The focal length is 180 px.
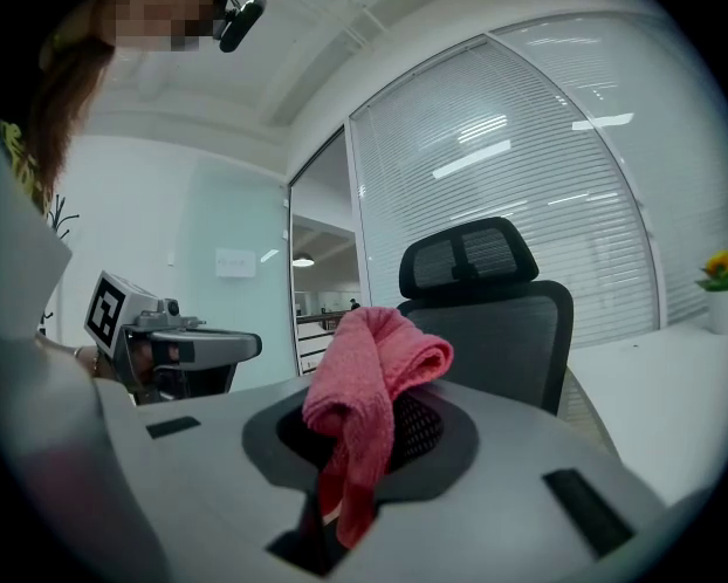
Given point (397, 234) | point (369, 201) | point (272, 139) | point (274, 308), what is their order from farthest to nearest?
point (272, 139), point (274, 308), point (369, 201), point (397, 234)

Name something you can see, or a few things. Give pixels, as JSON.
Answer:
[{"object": "pink cloth", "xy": [371, 358]}]

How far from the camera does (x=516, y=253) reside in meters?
0.313

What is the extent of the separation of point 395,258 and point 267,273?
3.556 ft

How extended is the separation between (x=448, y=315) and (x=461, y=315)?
4.0 cm

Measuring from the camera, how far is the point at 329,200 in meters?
1.997

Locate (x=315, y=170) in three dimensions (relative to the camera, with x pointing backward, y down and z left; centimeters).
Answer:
(-142.8, -113.4, 46.0)

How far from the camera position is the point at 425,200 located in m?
0.658

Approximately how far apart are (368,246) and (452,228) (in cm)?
47.4

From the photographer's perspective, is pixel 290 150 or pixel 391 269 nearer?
pixel 391 269

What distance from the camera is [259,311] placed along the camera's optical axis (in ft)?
4.066

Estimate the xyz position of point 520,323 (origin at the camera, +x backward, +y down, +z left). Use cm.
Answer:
(-36.3, 8.6, -40.0)

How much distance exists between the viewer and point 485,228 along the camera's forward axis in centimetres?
37.2

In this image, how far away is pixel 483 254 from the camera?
1.270 ft

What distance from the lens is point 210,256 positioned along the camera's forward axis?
3.326ft

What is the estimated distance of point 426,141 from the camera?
0.630m

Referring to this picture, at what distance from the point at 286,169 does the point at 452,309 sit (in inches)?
81.90

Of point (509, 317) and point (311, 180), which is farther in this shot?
point (311, 180)
